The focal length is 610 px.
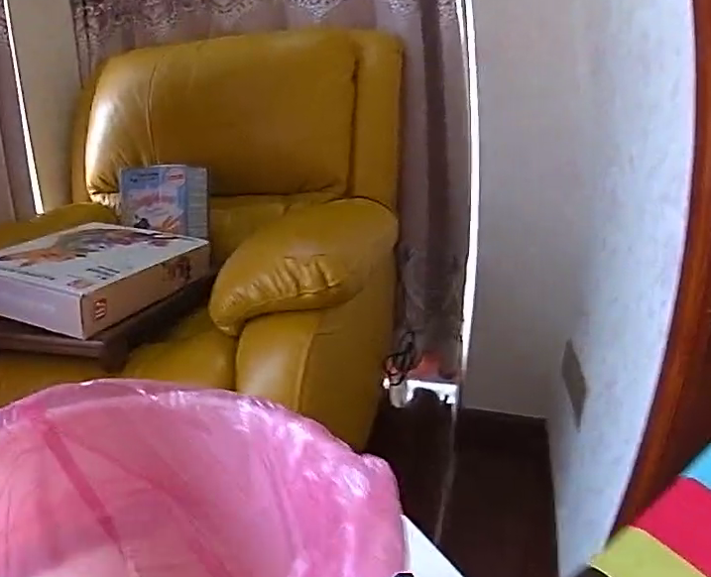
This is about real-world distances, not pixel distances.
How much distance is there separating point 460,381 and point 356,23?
0.98 metres

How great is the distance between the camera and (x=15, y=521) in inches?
11.36

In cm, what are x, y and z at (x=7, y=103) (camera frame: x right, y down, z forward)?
(-79.4, -49.6, 127.5)

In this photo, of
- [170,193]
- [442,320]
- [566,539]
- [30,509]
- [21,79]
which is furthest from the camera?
[442,320]

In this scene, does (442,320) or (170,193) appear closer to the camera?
(170,193)

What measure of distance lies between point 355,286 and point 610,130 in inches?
22.31

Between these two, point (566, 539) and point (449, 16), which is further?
point (449, 16)

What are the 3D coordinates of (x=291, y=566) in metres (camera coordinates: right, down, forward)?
(-0.033, 0.158, 0.324)

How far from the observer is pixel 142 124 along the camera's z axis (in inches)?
54.24

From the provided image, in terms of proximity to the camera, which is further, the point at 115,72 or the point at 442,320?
the point at 442,320

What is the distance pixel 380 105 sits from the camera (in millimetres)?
1372

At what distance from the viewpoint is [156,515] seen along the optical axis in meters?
0.34

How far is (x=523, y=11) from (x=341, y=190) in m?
0.61

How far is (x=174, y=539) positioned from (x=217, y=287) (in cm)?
57.9

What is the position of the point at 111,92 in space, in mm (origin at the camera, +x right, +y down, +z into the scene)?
(-574, -521, 1413)

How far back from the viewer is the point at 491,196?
1433mm

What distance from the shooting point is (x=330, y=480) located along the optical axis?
10.27 inches

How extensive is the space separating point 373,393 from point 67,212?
824 millimetres

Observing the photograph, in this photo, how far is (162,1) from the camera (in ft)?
5.29

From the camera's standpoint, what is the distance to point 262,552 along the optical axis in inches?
13.15

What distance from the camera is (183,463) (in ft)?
1.08

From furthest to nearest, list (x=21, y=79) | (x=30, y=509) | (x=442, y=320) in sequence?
(x=442, y=320)
(x=21, y=79)
(x=30, y=509)

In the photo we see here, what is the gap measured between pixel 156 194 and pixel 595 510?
1.01 metres
